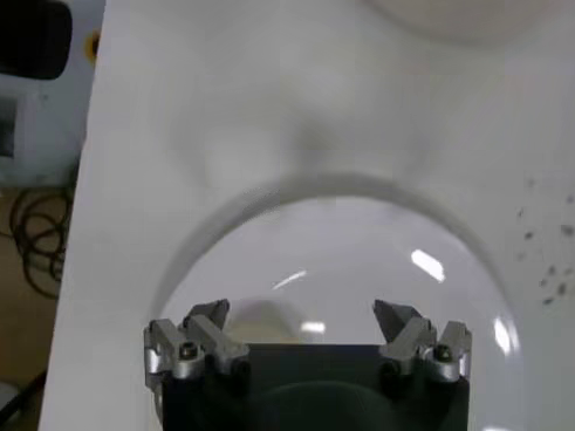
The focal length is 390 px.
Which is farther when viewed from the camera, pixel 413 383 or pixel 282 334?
pixel 282 334

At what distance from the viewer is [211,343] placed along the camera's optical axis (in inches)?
6.18

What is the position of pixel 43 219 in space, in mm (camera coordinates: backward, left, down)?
(-968, 615, 10)

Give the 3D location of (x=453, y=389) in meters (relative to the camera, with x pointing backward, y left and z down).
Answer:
(-0.144, -0.062, 0.065)

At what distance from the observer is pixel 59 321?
0.299 m

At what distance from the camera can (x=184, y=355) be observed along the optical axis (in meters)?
0.145

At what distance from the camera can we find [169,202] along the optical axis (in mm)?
318

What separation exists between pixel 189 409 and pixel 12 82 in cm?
90.3

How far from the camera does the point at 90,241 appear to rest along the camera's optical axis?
1.006 feet

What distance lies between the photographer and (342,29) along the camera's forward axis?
349 millimetres

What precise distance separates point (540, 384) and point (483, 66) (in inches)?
11.84

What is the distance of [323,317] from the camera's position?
327 millimetres

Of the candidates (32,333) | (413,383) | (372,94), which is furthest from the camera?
(32,333)

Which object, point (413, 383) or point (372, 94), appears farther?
point (372, 94)

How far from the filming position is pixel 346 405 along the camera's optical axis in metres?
0.131

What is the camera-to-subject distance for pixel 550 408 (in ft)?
1.166

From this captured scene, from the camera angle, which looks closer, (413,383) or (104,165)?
(413,383)

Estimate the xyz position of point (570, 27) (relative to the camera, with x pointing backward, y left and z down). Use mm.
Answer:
(-382, -277, -184)

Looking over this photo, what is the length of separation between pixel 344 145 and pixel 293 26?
0.115m

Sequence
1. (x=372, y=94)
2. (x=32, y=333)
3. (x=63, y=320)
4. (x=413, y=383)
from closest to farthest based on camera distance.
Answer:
1. (x=413, y=383)
2. (x=63, y=320)
3. (x=372, y=94)
4. (x=32, y=333)

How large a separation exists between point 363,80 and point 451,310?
0.715 feet

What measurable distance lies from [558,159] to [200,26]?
352 millimetres

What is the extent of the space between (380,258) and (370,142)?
0.102 meters
